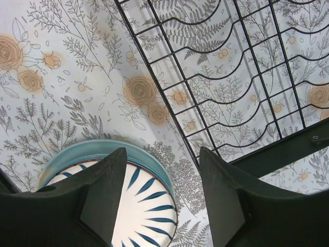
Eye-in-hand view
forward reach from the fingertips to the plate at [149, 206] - 2.0 cm
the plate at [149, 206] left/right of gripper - left
